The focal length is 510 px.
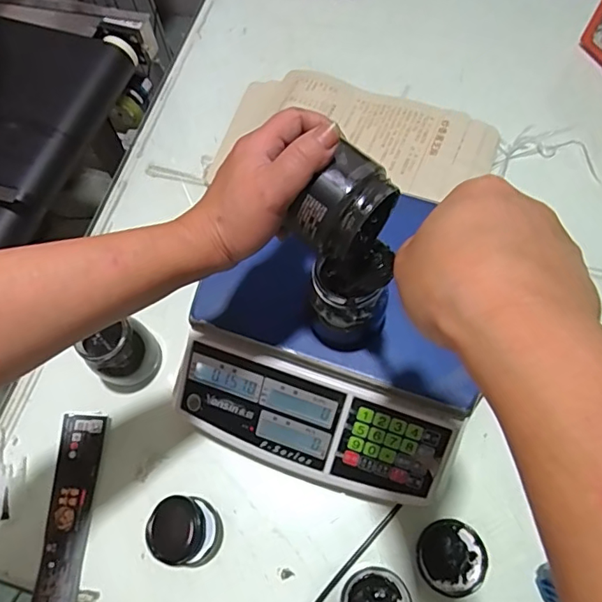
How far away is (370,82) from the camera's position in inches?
29.39

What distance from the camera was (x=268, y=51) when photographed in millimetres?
752

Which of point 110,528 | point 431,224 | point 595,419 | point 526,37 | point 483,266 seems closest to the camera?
point 595,419

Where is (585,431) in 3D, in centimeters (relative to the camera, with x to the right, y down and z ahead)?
(6.9, 3.2, 12.5)

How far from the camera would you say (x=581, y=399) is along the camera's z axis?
0.424 ft

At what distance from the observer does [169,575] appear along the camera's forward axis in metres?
0.498

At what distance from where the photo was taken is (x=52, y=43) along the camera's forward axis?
65.1cm

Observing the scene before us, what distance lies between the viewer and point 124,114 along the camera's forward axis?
0.691 m

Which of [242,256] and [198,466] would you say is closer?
[242,256]

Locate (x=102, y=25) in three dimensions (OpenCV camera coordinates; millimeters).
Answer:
(-251, -348, 648)

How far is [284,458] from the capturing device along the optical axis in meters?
0.492

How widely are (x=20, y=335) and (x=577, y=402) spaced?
252 mm

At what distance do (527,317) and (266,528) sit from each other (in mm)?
433

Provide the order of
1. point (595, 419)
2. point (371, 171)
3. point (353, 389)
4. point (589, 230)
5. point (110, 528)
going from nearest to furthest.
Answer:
point (595, 419) < point (371, 171) < point (353, 389) < point (110, 528) < point (589, 230)

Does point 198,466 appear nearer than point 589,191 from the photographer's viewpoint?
Yes

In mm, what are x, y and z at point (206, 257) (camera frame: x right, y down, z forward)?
(-57, -26, 309)

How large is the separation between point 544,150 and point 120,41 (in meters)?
0.555

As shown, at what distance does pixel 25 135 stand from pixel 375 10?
52.8 cm

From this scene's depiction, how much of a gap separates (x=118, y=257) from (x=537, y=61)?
708 mm

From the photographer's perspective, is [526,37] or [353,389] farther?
[526,37]

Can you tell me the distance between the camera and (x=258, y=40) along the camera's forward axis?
75.8cm

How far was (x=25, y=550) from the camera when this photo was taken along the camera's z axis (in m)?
0.511

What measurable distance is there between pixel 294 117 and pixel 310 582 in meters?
0.414
